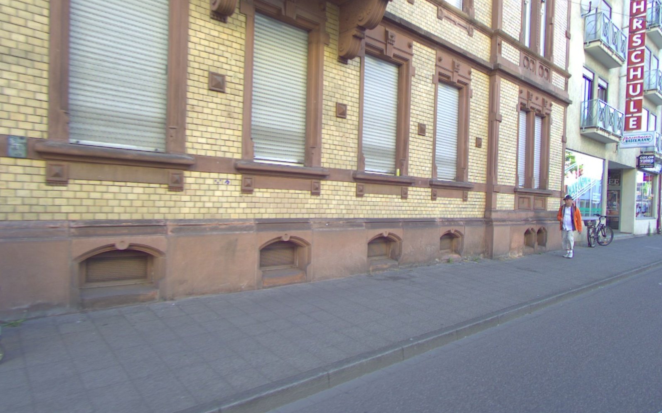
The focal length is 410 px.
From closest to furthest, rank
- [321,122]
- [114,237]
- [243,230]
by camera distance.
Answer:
1. [114,237]
2. [243,230]
3. [321,122]

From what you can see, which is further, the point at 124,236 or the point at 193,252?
the point at 193,252

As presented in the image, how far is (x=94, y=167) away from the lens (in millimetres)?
4603

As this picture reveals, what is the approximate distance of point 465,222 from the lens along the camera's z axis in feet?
30.9

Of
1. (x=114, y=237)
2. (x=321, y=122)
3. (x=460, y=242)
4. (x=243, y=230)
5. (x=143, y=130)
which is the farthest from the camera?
(x=460, y=242)

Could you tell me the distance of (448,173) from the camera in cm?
941

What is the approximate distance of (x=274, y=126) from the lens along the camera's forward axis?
6353mm

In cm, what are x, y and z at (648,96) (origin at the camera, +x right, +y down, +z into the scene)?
(1546, -512, 1975)

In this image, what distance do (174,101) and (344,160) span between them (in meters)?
2.90

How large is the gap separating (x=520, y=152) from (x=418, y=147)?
456 cm

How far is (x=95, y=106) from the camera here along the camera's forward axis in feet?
15.6

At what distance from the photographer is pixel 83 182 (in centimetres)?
457

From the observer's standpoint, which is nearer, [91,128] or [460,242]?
[91,128]

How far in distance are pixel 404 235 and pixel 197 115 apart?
444 cm

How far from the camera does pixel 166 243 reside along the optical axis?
5.05 meters

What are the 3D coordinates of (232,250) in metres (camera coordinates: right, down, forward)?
(-1.33, 0.57, 5.58)

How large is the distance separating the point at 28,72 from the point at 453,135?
26.0ft

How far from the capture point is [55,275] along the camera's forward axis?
4.33 meters

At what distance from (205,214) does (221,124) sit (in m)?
1.18

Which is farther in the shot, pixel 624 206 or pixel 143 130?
pixel 624 206

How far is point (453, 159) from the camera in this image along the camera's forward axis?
31.1 feet

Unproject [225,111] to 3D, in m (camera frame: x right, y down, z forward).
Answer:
(-1.42, -1.22, 5.59)

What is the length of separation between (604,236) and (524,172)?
24.2 feet
